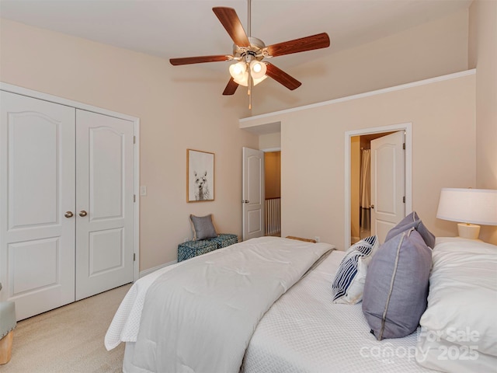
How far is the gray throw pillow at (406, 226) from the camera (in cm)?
139.7
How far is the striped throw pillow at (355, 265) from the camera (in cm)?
125.3
